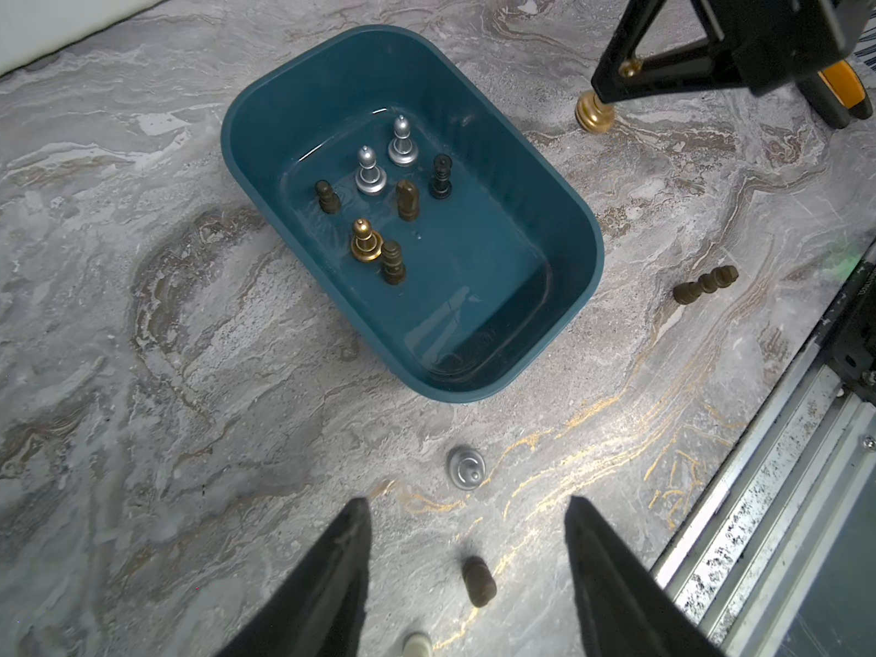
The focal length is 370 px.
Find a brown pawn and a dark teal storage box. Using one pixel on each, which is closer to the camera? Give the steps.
Brown pawn: at (408, 190), depth ≈ 26.2 cm
Dark teal storage box: at (503, 248), depth ≈ 29.8 cm
Compare the depths: 26.2 < 29.8
Closer: brown pawn
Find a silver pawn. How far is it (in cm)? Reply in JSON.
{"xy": [400, 147], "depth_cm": 29.4}
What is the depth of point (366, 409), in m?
0.255
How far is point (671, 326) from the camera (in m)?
0.304
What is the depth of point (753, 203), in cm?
34.9
